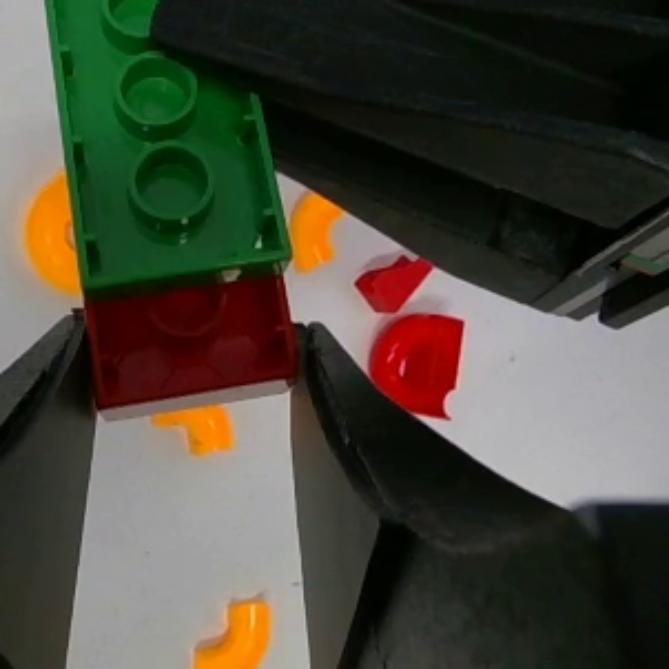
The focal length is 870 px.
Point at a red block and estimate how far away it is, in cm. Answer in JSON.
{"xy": [204, 337], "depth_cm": 13.7}
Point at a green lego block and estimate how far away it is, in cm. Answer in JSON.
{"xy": [176, 202], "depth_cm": 13.5}
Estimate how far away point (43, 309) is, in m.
0.336
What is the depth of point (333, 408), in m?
0.103
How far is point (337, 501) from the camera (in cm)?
8.9
